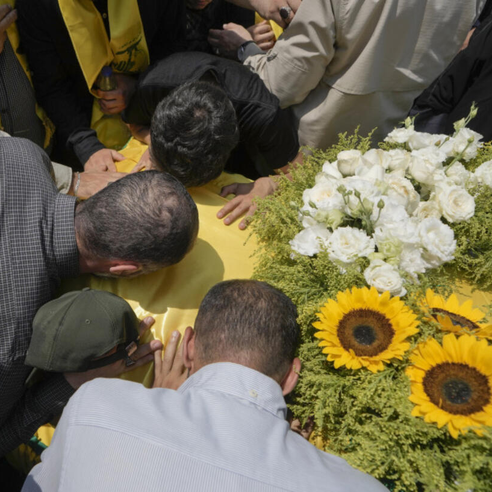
| depth to pixel column 213, row 147 | 113 cm |
| depth to the shirt collar @ column 239, row 385 | 78 cm |
| Euclidean distance the sunflower @ column 462, row 385 to the white rose bouquet @ column 394, row 204 | 31 cm |
| farther from lens, the green baseball cap @ column 82, row 332 or the sunflower @ column 462, row 385 | The green baseball cap |
